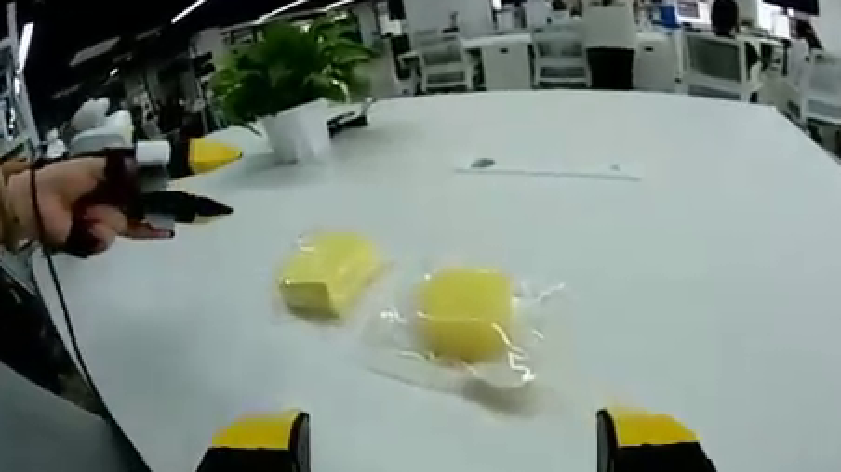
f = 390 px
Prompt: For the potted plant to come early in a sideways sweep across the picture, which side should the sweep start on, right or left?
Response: Left.

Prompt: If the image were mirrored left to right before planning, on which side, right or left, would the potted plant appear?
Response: Right.

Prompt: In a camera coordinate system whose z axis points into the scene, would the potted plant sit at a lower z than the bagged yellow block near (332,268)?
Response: No.

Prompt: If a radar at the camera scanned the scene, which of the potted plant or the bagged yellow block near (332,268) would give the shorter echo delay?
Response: The bagged yellow block.

